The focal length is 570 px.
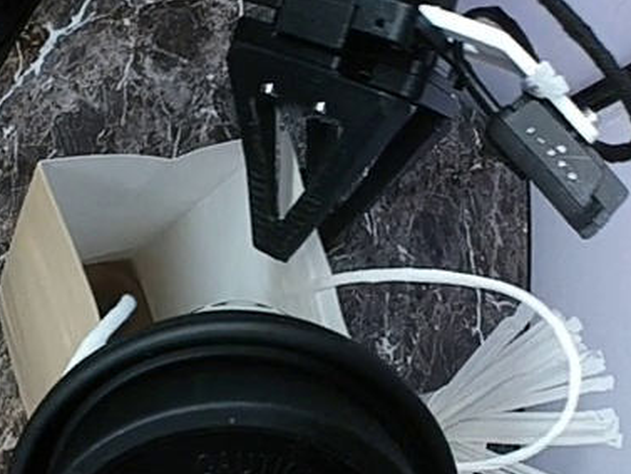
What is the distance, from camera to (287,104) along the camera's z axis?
0.197m

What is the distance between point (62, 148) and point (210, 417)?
0.445 meters

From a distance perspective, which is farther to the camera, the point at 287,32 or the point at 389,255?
the point at 389,255

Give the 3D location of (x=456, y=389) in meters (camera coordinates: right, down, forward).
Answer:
(0.116, 0.122, 0.448)

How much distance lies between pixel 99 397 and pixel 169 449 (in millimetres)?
17

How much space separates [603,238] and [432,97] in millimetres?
642

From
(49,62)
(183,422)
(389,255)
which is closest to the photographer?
(183,422)

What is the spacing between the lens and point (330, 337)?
97 millimetres

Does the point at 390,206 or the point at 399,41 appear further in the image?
the point at 390,206

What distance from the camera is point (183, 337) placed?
0.306 ft

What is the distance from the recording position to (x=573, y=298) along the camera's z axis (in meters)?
0.741

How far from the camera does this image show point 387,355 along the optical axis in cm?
59.9

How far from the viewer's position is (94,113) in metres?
0.490

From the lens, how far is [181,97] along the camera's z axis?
54.8cm

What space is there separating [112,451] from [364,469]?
0.039 metres

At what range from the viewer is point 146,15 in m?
0.553

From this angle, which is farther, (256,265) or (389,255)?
(389,255)

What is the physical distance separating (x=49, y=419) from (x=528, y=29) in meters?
0.810

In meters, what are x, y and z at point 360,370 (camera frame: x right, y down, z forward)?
(0.008, 0.023, 0.097)

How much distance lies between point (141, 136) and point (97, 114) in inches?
1.81

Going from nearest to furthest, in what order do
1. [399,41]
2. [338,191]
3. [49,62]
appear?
[399,41] < [338,191] < [49,62]

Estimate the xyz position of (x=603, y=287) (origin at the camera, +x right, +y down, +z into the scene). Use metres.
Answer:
(0.389, 0.064, 0.707)

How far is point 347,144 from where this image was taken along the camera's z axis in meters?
0.191
